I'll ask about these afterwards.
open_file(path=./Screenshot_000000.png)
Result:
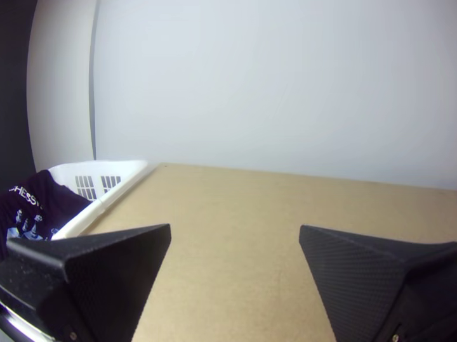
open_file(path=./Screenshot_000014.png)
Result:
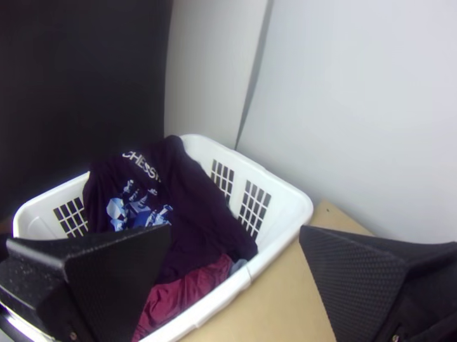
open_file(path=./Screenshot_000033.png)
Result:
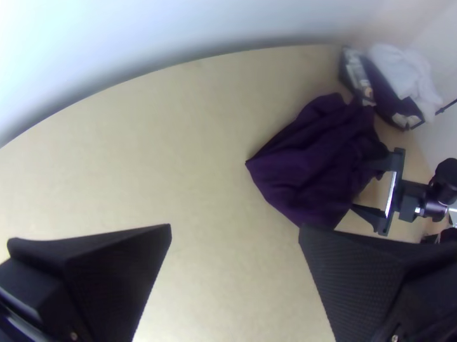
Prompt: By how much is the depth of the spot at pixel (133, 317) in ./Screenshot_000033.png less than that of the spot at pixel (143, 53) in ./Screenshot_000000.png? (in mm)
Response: 533 mm

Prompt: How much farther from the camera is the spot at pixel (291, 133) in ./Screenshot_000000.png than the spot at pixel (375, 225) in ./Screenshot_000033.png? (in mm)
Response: 287 mm

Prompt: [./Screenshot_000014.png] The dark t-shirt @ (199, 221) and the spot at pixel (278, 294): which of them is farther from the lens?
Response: the dark t-shirt @ (199, 221)

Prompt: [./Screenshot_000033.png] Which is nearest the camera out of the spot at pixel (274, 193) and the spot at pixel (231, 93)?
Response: the spot at pixel (274, 193)

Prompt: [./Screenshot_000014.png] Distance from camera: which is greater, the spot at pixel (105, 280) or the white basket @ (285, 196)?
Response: the white basket @ (285, 196)

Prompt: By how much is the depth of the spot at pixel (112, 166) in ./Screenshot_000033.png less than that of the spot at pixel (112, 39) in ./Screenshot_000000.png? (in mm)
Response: 289 mm

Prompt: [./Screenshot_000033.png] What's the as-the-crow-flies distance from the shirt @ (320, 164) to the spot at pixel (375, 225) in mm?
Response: 169 mm

